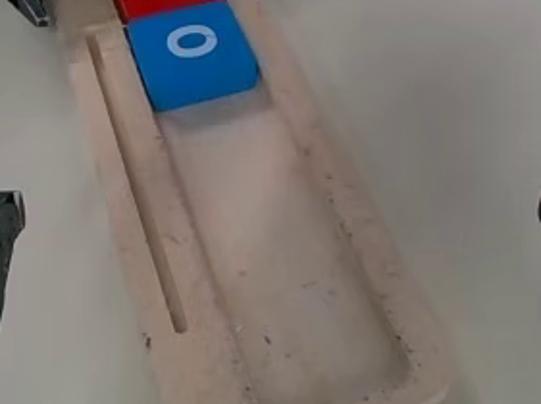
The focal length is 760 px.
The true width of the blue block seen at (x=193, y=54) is 3 centimeters.
